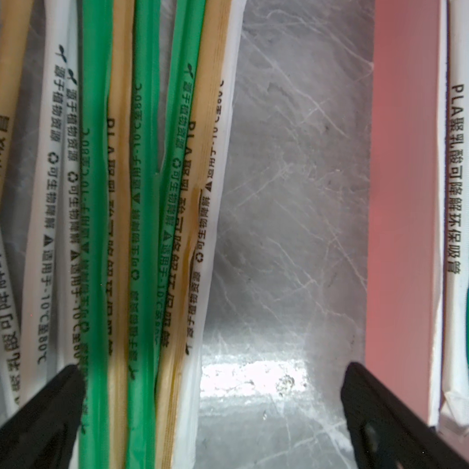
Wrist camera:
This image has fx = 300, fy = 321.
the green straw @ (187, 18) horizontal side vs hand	left
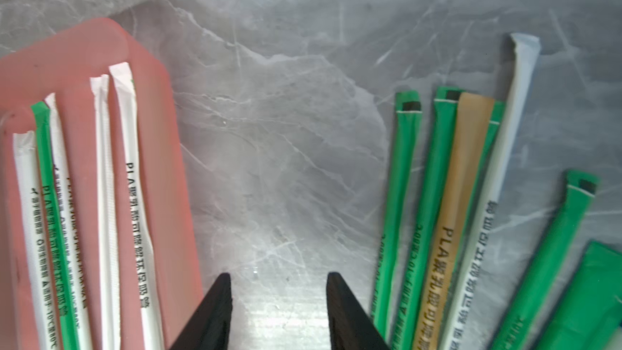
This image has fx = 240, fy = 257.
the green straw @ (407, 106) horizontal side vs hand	right
